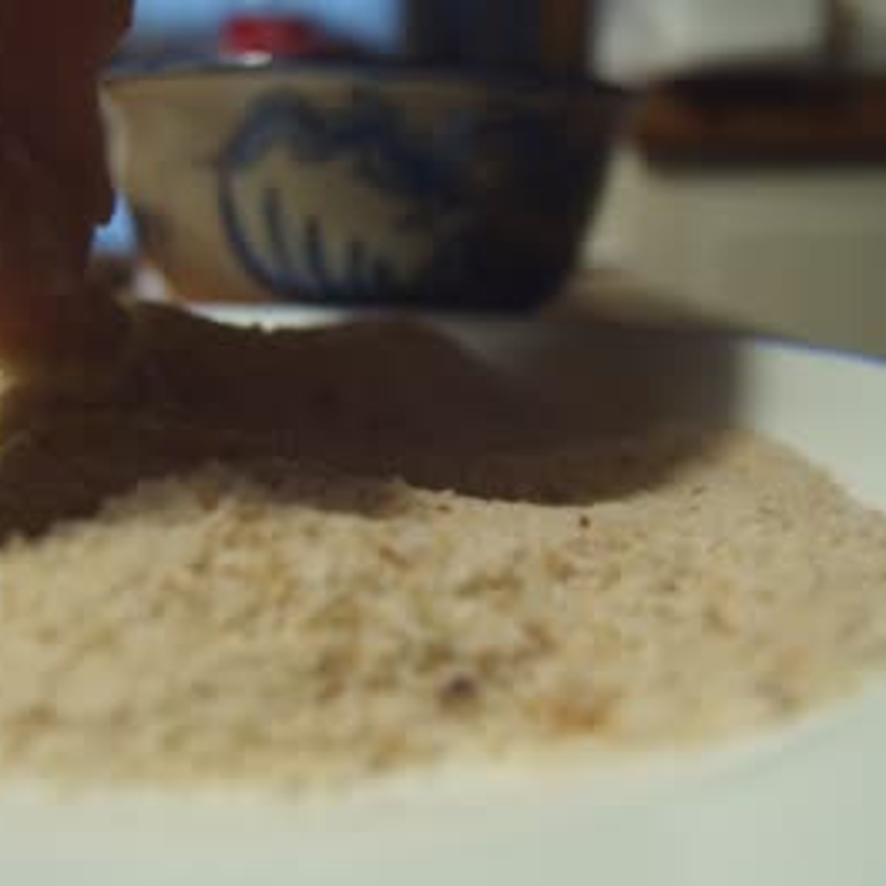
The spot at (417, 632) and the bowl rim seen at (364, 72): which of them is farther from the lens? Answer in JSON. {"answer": "bowl rim seen at (364, 72)"}
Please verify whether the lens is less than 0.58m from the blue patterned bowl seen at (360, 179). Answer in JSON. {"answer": true}
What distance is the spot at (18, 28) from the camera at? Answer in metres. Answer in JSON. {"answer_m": 0.269}
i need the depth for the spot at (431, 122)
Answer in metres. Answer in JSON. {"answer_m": 0.375}
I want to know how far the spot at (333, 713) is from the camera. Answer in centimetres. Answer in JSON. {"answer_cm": 22.3}
